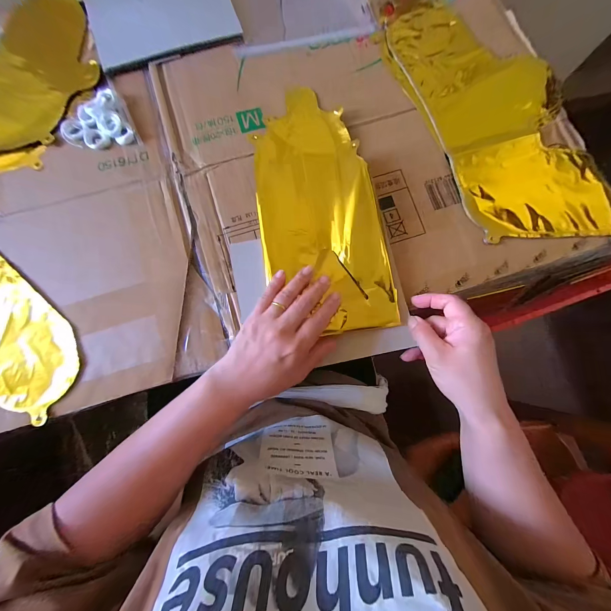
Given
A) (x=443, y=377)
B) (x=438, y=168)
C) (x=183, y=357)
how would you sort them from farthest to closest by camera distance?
(x=438, y=168), (x=183, y=357), (x=443, y=377)

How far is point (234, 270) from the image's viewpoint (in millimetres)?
313

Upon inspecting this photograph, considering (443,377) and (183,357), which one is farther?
(183,357)

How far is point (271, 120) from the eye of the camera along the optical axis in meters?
0.345

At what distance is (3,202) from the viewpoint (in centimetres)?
33.6

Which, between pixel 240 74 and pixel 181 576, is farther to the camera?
pixel 240 74

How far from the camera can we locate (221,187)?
1.079 feet

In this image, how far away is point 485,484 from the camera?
25.5 cm

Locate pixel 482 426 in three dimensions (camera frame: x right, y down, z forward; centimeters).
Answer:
(16.3, 11.2, 24.1)

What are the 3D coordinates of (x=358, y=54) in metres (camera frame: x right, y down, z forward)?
(0.075, -0.353, 0.366)

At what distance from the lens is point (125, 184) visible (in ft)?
1.088

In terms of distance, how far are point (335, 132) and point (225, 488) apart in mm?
411

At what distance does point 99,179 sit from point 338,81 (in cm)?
34.3

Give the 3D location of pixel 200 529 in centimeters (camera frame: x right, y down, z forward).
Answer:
(-8.0, 17.0, 19.8)

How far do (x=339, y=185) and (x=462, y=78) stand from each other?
0.787 ft

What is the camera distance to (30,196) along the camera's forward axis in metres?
0.333

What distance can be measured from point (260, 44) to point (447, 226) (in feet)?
1.246

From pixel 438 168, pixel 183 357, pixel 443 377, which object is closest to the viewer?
pixel 443 377

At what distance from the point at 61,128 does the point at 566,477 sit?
3.902 ft

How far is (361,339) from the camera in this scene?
300mm

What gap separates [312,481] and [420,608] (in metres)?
0.129

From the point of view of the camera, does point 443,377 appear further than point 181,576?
Yes

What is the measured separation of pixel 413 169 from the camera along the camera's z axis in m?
0.332
